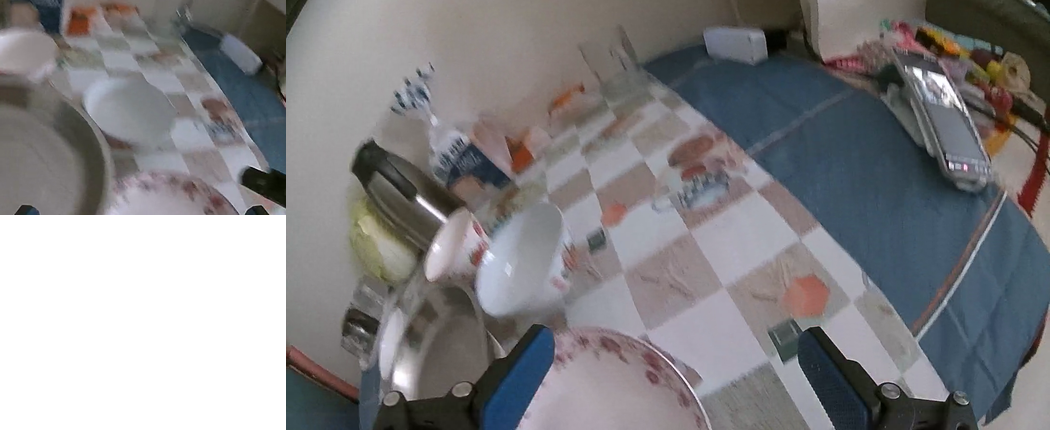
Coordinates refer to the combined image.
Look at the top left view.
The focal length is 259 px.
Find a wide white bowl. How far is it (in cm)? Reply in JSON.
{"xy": [129, 108], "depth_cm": 34.8}
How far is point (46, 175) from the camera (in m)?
0.248
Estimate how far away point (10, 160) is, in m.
0.247
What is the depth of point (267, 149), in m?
0.417
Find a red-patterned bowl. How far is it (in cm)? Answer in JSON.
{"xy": [19, 53], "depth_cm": 35.6}
